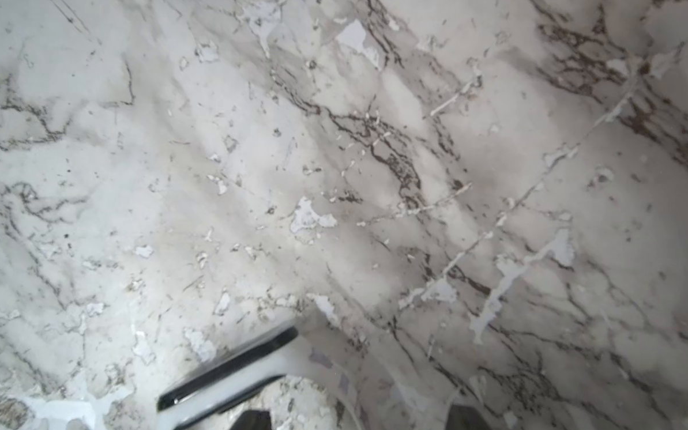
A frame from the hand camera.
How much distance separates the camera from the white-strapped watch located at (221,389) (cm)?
11.9
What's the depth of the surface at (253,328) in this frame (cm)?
12.9
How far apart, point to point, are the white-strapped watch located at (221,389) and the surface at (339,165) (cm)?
7.5
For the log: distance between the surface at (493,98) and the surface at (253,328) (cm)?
10.7
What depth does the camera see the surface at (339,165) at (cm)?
13.1
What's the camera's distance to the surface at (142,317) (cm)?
13.2
